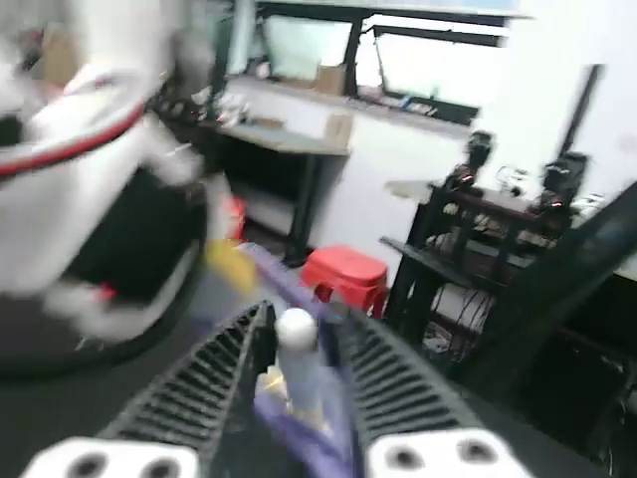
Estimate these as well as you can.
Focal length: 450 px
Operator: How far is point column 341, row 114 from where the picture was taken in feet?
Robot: 7.3
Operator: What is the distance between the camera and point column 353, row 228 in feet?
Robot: 7.5
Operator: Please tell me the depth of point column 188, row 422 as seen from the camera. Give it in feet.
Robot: 0.3
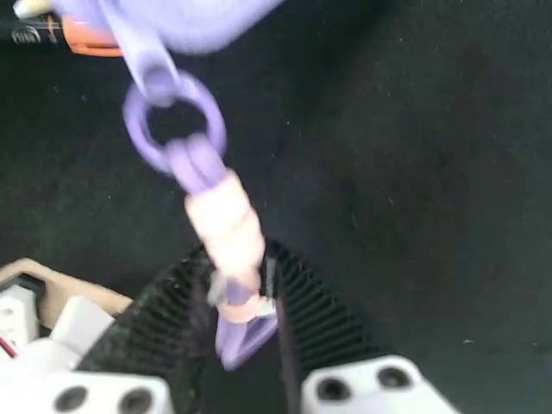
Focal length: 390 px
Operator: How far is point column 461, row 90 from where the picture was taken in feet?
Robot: 0.8
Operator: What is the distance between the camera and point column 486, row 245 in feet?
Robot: 0.9
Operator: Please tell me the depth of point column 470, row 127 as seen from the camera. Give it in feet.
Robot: 0.8
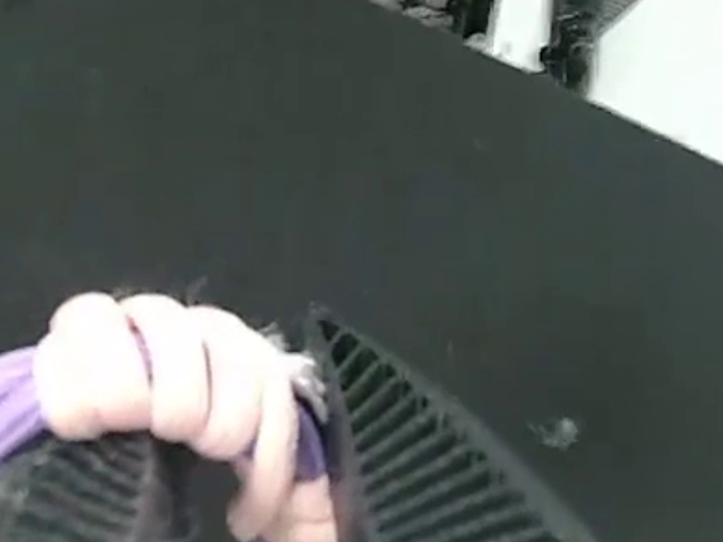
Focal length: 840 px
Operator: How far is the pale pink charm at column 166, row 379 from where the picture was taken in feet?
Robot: 0.3
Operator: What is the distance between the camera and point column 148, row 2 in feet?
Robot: 1.2
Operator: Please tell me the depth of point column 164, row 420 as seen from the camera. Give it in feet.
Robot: 0.3
